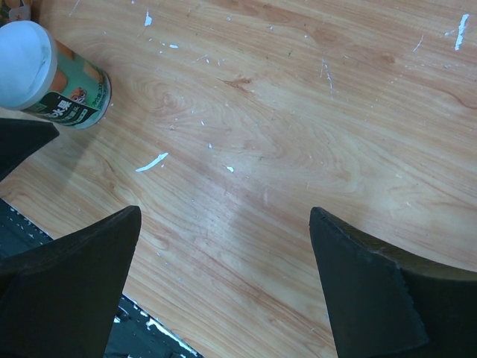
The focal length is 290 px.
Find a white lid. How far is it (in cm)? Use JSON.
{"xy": [27, 61], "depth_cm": 21.2}
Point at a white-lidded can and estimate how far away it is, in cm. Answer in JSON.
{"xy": [48, 82], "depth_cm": 21.3}
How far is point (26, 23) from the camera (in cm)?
21.6
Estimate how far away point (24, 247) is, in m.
0.281
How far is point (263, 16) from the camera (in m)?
0.238
